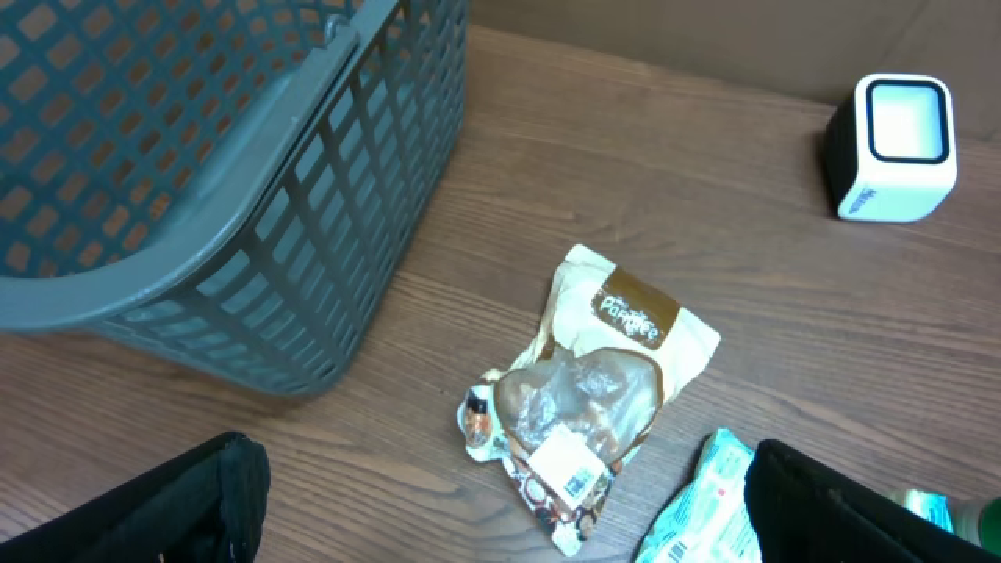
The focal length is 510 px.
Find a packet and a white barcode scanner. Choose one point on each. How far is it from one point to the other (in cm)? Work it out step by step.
Packet: at (554, 416), depth ≈ 38.7 cm
White barcode scanner: at (892, 135), depth ≈ 47.3 cm
Offset across the image ≈ 40.7 cm
Depth offset = 47.3 - 38.7 = 8.6 cm
Straight-line distance = √(offset across the image² + depth offset²) = √(40.7² + 8.6²) = 41.6 cm
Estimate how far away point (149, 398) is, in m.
0.44
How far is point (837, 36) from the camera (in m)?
0.54
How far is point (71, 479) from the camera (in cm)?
40.8
